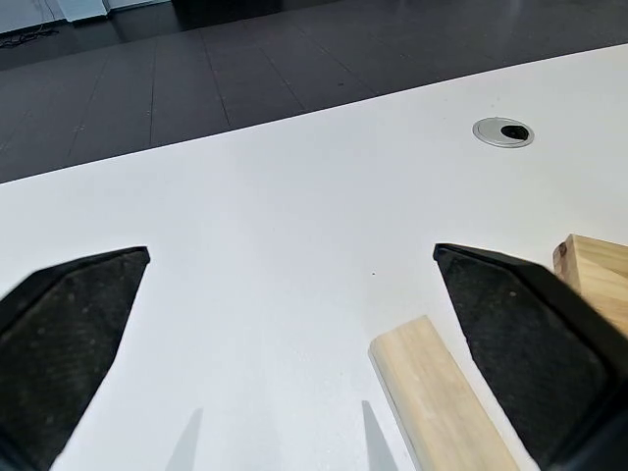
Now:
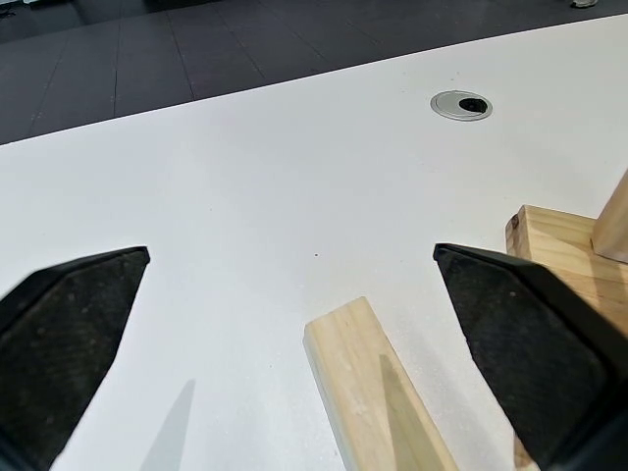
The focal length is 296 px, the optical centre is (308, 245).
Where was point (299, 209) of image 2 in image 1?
[355, 231]
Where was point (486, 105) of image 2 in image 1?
[527, 132]
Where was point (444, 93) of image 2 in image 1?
[485, 120]
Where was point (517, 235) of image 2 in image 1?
[565, 262]
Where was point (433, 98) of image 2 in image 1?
[475, 124]
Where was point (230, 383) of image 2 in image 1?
[308, 387]
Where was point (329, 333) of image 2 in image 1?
[396, 347]
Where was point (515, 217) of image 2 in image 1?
[563, 245]
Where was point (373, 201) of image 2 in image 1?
[423, 225]
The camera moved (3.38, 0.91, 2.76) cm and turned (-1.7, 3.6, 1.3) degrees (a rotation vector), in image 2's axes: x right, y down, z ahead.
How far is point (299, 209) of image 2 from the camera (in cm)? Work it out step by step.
In image 1: (355, 231)
Lens distortion: small
With the camera's turn undone = (355, 231) rotated by (1.7, -3.6, -1.3) degrees = (336, 221)
Parallax in x = 336 - 299 = 37 px
Pixels from centre = 336 - 308 = 28 px
Depth = (focal length * move right - pixels from centre * move ahead) / parallax = (296 * 3.38 - 28 * 2.76) / 37 = (1000.48 - 77.28) / 37 = 923.2 / 37 = 25.0 cm
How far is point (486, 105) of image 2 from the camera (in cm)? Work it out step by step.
In image 1: (527, 132)
Lens distortion: small
With the camera's turn undone = (527, 132) rotated by (1.7, -3.6, -1.3) degrees = (499, 122)
Parallax in y = 122 - 105 = 17 px
Pixels from centre = 122 - 245 = -123 px
Depth = (focal length * move down - pixels from centre * move ahead) / parallax = (296 * 0.91 - (-123) * 2.76) / 17 = (269.36 - (-339.48)) / 17 = 608.84 / 17 = 35.8 cm
